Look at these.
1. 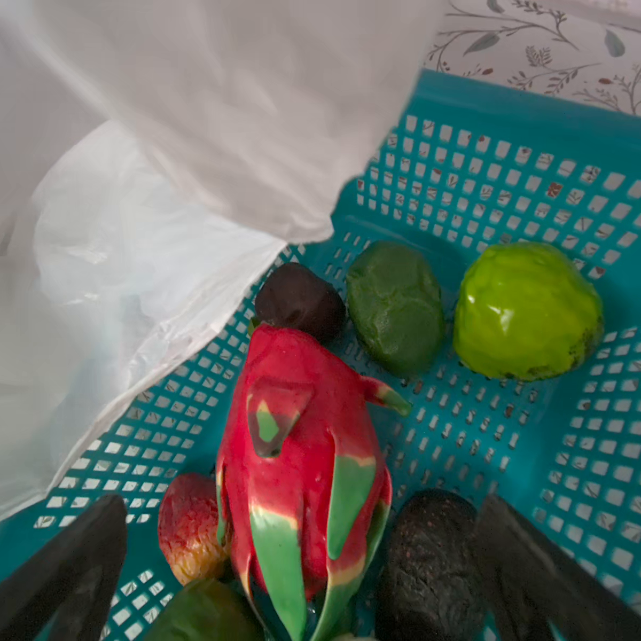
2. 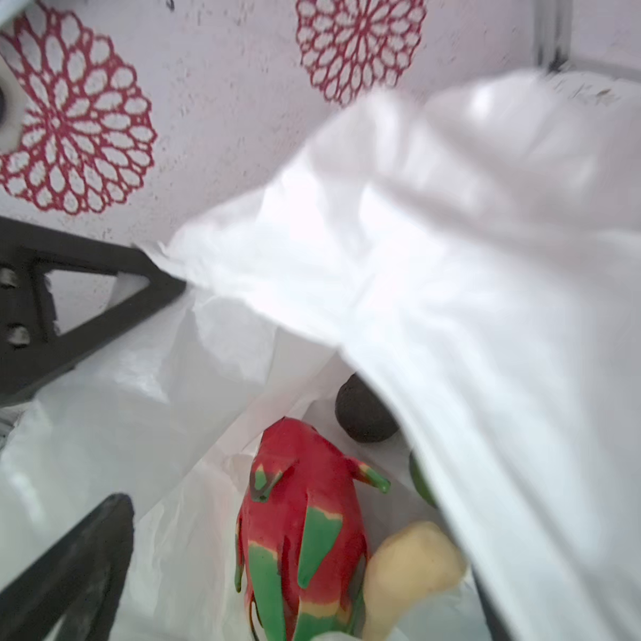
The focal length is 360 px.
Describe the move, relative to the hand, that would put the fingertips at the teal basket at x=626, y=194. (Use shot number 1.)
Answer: 6.3 in to the right, then 2.2 in up, then 4.6 in forward.
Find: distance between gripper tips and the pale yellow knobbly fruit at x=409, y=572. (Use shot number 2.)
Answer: Roughly 6.5 in.
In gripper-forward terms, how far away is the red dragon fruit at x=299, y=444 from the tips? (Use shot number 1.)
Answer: Roughly 2.2 in.
